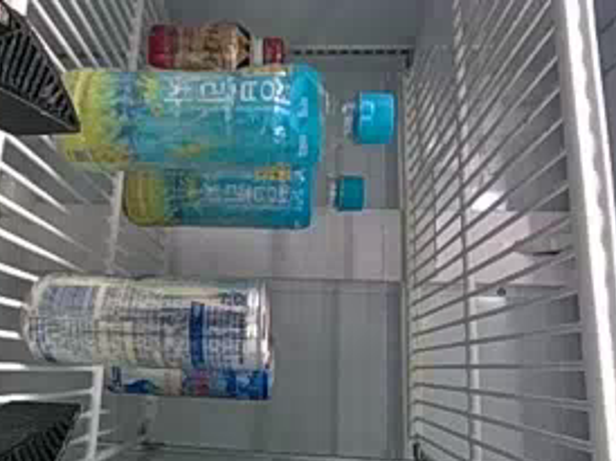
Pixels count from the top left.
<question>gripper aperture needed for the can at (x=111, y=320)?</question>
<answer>2 in.</answer>
